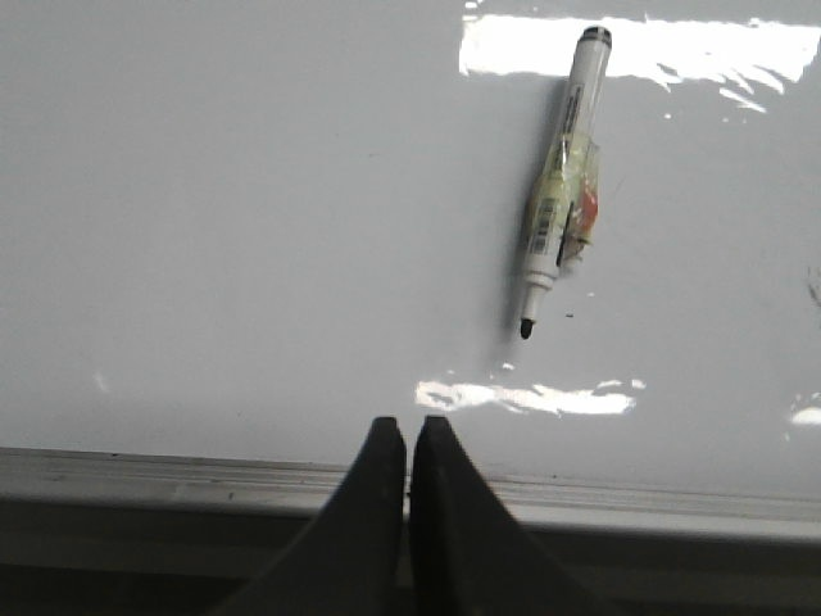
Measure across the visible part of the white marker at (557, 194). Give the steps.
Actual span ≈ 13.5 cm
Edges: (522, 335), (599, 27)
Span in pixels = √((599 - 522)² + (335 - 27)²) = 317 px
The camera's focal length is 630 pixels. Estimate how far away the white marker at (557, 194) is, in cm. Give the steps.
Depth = focal length × actual span / span in pixels = 630 × 13.5 / 317 = 26.8 cm
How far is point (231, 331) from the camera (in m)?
0.261
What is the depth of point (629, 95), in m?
0.296
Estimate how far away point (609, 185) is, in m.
0.286
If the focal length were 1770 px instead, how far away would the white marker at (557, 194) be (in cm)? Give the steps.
Depth = focal length × actual span / span in pixels = 1770 × 13.5 / 317 = 75.4 cm
